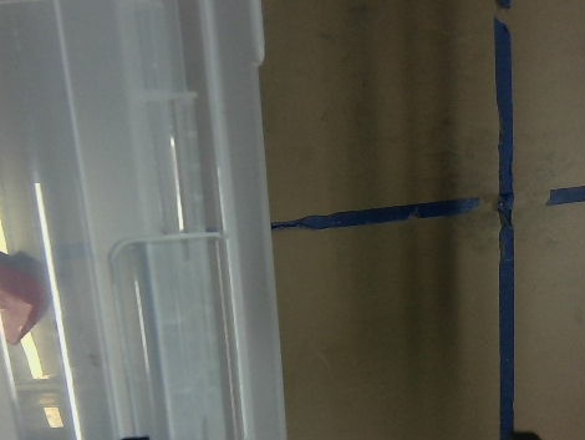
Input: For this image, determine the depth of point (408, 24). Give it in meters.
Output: Roughly 0.352 metres
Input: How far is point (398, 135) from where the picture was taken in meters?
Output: Roughly 0.366 metres
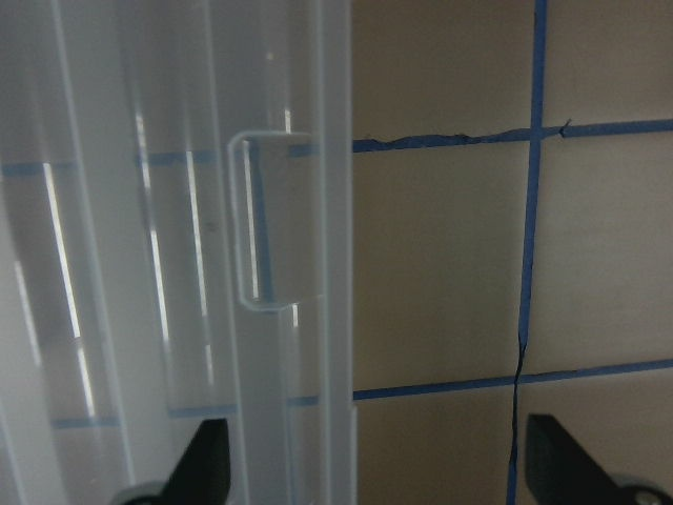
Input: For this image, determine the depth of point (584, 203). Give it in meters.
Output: Roughly 0.435 metres
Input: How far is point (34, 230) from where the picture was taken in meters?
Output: Roughly 0.403 metres
